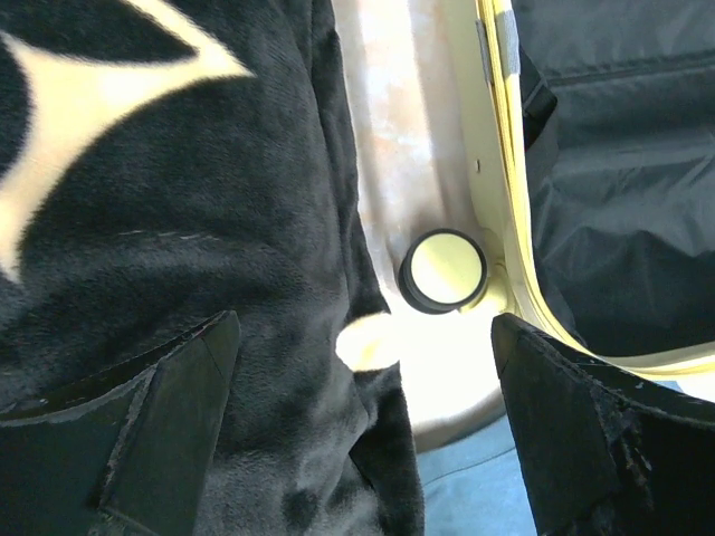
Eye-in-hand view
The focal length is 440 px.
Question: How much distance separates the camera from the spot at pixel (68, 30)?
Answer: Approx. 13.0 centimeters.

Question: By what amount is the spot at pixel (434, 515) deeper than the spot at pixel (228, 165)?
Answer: Approx. 16.9 centimeters.

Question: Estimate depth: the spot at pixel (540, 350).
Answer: Approx. 10.8 centimeters.

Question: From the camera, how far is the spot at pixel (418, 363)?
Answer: Approx. 34.0 centimeters.

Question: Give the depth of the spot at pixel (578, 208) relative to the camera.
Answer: Approx. 32.5 centimeters.

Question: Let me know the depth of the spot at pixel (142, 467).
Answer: Approx. 8.7 centimeters.

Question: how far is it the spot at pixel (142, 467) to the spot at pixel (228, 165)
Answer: Approx. 10.8 centimeters.

